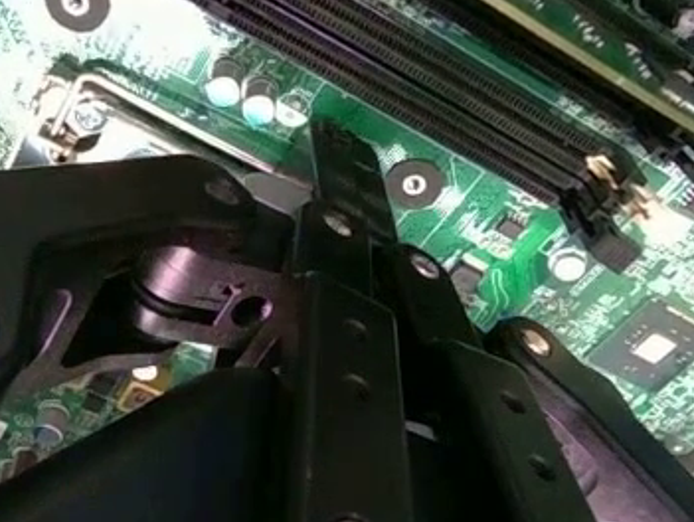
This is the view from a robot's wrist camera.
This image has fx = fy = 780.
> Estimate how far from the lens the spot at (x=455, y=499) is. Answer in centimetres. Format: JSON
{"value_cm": 8.7}
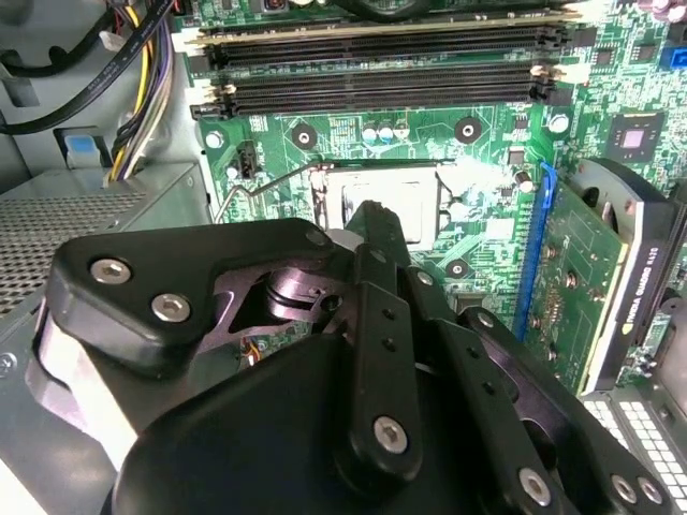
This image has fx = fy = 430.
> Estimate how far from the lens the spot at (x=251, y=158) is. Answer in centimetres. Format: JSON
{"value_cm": 20.4}
